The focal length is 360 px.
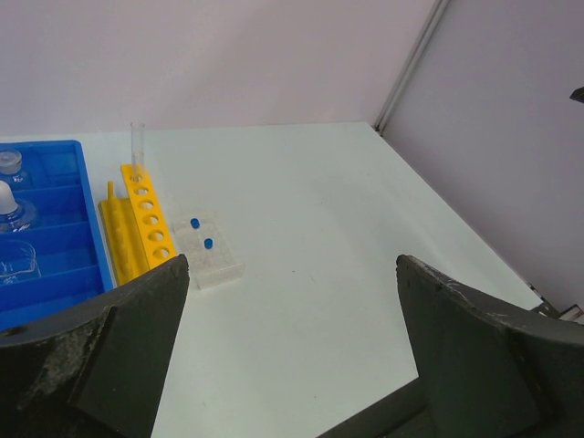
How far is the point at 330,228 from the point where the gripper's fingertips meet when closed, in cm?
60.6

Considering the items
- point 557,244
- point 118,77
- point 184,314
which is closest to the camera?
point 184,314

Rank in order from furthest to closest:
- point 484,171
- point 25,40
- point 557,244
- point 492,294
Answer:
point 484,171, point 557,244, point 492,294, point 25,40

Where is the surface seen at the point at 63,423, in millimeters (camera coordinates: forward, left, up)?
(73, 48, -42)

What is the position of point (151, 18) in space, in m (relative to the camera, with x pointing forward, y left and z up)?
(0.648, 0.263, 0.373)

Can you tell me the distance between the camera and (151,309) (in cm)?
11.2

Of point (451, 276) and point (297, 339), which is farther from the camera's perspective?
point (451, 276)

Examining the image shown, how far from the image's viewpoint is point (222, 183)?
0.75m

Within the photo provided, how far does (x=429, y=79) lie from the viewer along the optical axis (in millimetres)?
1008

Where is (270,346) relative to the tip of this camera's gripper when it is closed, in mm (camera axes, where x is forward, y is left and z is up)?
(387, 35, -170)

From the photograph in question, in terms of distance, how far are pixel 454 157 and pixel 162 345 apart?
1.02 meters

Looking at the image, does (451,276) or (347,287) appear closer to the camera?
(347,287)

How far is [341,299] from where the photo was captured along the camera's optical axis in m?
0.63

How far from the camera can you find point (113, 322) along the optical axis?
8.9 centimetres

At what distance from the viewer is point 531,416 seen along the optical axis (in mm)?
68

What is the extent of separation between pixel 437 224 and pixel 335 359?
1.559ft

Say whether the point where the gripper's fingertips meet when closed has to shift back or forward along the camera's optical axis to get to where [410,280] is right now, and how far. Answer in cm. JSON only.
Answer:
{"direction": "back", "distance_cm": 1.9}

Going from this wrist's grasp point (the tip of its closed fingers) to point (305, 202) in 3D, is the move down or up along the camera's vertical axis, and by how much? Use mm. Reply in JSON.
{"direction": "up", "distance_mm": 61}

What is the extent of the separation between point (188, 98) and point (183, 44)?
121 mm

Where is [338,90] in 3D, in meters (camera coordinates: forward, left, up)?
(0.997, -0.123, 0.368)

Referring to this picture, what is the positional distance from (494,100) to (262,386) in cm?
84.4

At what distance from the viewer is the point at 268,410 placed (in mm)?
474

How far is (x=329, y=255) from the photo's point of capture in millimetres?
698

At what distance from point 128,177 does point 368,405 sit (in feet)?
1.66

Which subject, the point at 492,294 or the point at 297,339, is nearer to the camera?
the point at 297,339

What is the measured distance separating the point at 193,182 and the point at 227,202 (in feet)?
0.28

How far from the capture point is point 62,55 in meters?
0.62
